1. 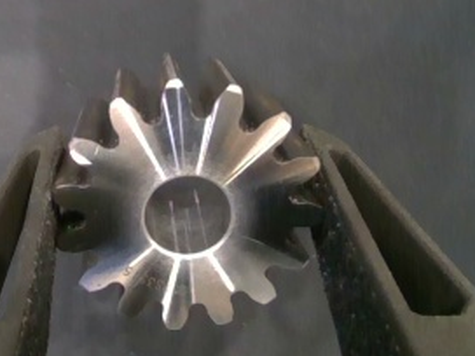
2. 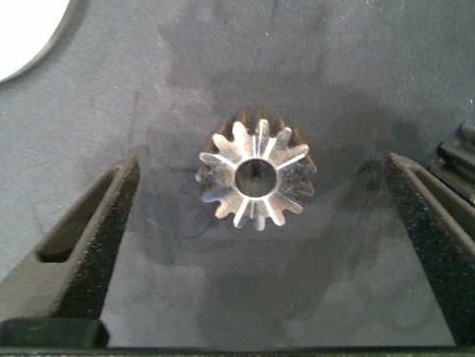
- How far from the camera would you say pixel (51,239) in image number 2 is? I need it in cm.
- 8.1cm
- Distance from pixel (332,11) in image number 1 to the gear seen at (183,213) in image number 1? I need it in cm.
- 9.1cm
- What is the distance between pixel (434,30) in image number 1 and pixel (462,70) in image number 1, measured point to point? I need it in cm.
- 1.5cm
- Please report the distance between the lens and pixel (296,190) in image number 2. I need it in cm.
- 11.2cm
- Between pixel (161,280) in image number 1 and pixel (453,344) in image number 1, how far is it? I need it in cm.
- 4.9cm
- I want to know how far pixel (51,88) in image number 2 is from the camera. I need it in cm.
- 12.9cm
